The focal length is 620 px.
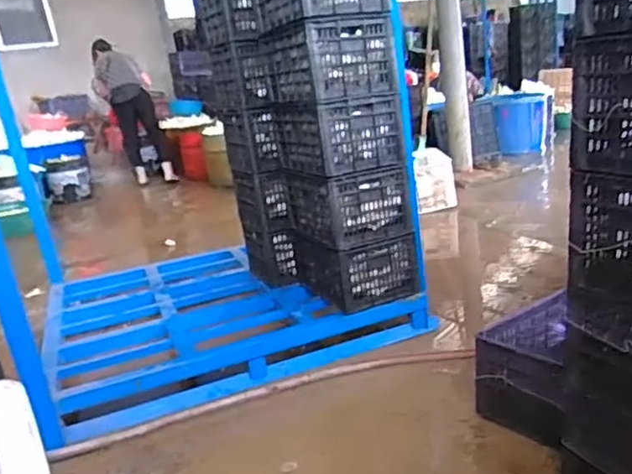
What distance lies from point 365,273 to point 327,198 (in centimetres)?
27.1

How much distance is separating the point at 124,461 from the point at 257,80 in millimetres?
1268

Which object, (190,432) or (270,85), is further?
(270,85)

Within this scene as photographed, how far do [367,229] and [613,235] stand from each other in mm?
976

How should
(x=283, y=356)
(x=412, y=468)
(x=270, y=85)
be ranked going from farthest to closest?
1. (x=270, y=85)
2. (x=283, y=356)
3. (x=412, y=468)

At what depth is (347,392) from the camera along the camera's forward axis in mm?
1783

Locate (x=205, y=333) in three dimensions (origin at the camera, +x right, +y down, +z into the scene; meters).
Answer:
(-0.354, 0.317, 2.051)

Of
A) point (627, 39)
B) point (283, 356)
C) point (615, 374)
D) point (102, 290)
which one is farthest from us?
point (102, 290)

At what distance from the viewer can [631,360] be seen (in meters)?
1.014

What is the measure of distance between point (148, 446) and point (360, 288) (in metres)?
0.773

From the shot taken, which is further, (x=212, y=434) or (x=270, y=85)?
(x=270, y=85)

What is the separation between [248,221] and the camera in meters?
2.430

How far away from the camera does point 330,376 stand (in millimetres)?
1809

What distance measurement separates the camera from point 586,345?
1.104m

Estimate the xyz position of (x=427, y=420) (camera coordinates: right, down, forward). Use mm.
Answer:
(320, 527, 1718)

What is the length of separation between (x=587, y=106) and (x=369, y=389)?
1049mm

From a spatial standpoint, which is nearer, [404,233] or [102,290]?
[404,233]

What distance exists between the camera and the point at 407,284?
200.6 centimetres

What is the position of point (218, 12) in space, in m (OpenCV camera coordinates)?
(-0.319, -0.756, 2.177)

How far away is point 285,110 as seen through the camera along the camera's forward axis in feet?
6.828

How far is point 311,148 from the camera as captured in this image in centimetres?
194.4

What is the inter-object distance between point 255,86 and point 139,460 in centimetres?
124.3

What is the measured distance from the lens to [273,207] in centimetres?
224.9
